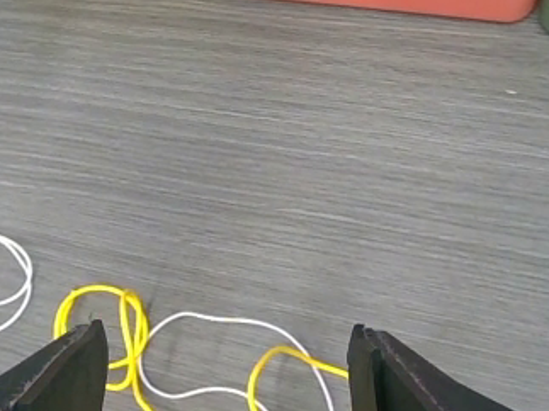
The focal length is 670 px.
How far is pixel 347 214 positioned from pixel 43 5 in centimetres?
25.4

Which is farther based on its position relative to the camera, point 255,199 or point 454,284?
point 255,199

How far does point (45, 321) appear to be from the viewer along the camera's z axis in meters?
0.371

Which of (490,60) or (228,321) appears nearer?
(228,321)

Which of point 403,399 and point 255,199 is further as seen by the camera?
point 255,199

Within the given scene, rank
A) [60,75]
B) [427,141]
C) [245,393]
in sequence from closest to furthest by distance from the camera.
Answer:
[245,393]
[427,141]
[60,75]

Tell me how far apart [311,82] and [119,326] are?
17.7 cm

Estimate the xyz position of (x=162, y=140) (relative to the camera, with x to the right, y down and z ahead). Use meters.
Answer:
(-0.067, -0.038, 0.398)

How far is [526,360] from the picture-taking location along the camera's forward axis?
0.320 meters

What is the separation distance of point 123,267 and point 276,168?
0.103 m

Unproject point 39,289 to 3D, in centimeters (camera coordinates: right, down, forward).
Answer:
(-13.7, 4.9, 37.9)

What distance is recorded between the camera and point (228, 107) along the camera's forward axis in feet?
1.304

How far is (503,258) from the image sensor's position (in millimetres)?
339

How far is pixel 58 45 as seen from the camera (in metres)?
0.436

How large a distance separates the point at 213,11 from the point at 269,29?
0.130 ft

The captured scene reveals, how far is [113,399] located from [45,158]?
157 millimetres

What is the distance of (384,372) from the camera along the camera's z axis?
4.88 inches

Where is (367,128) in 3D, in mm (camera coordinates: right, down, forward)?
(51, -42, 377)

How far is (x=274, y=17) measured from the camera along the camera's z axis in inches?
16.25

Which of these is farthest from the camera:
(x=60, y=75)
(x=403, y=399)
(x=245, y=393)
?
(x=60, y=75)

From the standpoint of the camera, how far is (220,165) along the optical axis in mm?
385

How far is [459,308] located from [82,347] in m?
0.247

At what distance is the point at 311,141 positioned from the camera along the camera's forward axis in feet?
1.246
